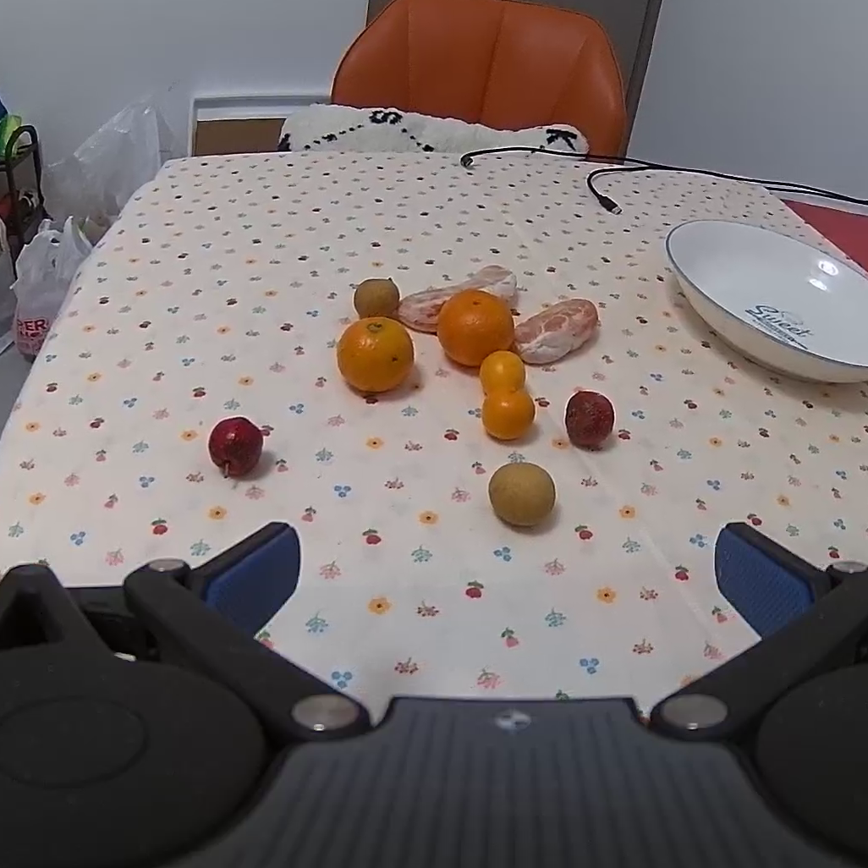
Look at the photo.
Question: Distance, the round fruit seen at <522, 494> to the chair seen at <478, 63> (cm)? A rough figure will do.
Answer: 91 cm

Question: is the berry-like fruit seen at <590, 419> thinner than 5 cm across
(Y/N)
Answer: Y

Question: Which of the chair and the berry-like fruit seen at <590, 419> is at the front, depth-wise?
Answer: the berry-like fruit

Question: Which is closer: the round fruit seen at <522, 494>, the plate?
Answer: the round fruit

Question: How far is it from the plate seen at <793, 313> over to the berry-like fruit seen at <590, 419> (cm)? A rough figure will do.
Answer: 25 cm

